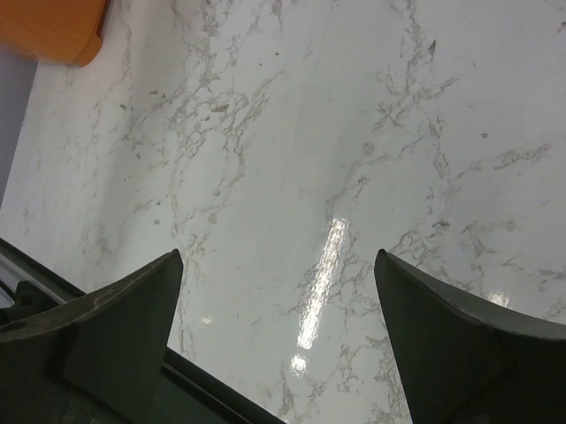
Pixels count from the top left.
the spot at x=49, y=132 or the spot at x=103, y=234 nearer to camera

spot at x=103, y=234

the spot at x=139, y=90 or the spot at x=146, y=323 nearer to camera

spot at x=146, y=323

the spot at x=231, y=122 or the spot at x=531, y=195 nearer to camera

spot at x=531, y=195

